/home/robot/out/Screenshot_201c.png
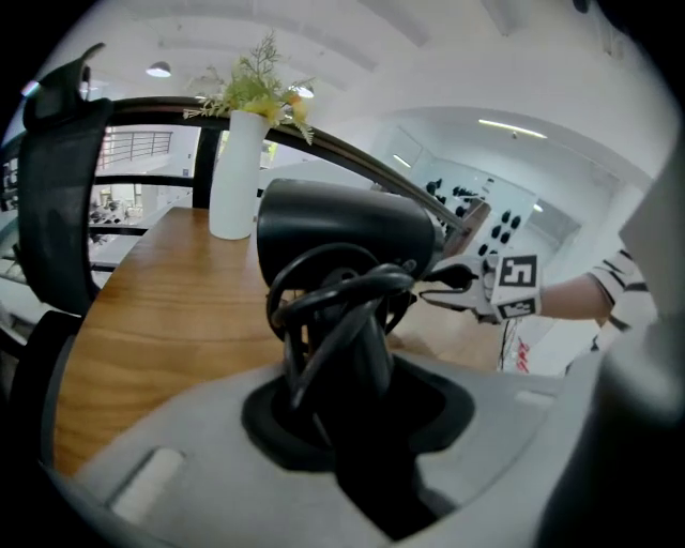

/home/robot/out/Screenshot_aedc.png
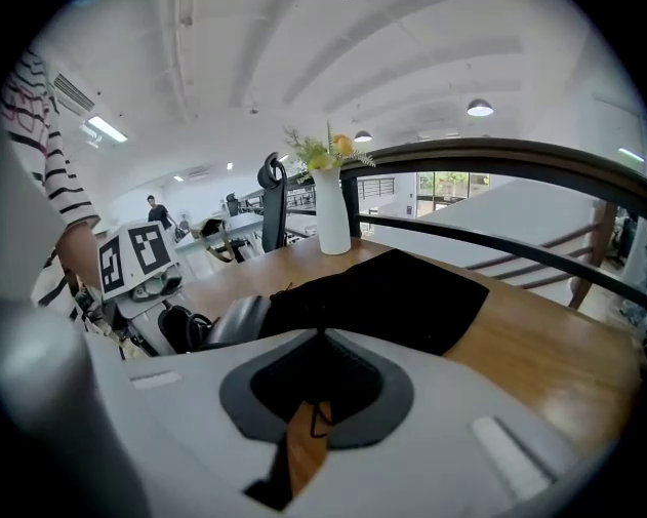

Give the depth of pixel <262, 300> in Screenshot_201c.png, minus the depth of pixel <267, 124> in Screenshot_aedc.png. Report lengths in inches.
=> -110.4 in
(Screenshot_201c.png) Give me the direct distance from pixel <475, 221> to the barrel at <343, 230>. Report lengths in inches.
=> approximately 63.6 in
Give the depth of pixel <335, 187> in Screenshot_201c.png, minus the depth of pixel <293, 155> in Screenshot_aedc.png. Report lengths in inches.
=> -10.8 in
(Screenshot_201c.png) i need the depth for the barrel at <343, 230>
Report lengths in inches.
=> approximately 3.9 in
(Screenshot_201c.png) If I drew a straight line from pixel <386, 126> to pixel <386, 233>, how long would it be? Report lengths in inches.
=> approximately 149.1 in
